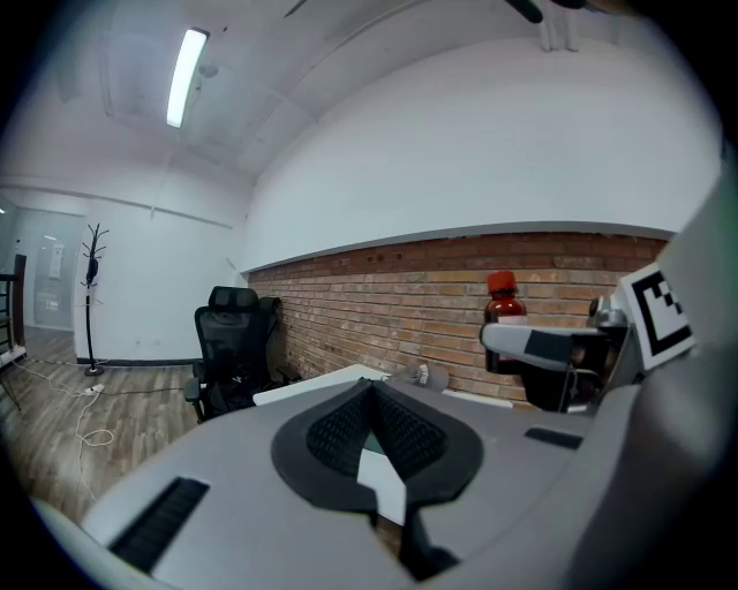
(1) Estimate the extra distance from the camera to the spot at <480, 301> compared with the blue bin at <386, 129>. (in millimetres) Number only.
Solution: not in this picture
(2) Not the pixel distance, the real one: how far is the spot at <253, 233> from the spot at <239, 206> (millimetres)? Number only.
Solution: 854
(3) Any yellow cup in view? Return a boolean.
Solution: false
